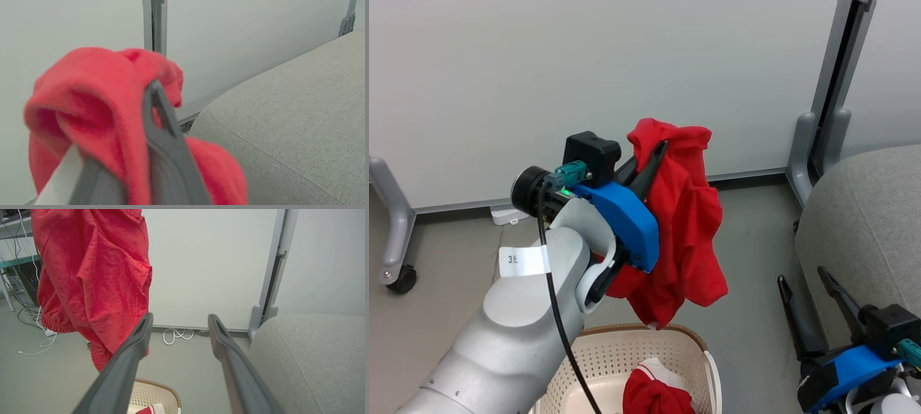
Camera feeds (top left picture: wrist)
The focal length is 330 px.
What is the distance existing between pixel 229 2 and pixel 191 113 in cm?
36.0

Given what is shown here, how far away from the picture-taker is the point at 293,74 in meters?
0.710

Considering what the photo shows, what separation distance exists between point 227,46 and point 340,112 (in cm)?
49.9

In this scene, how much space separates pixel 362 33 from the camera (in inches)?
35.67

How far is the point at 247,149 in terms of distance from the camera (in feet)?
1.844

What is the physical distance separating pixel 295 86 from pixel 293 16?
640 millimetres

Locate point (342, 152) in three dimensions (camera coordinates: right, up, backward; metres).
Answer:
(0.232, -0.072, -0.509)

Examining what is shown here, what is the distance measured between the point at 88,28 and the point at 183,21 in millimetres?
280

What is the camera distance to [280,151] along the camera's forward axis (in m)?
0.534

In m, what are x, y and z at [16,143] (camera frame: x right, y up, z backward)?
(-0.350, -0.088, -0.662)

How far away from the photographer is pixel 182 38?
87.4cm

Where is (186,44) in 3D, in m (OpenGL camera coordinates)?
(0.011, 0.161, -0.894)

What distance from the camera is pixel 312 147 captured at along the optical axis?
0.525m

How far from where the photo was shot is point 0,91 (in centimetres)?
59.0

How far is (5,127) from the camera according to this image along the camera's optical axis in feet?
2.065

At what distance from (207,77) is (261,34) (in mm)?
263

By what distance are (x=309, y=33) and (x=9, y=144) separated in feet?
3.865

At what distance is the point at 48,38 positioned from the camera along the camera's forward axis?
611mm
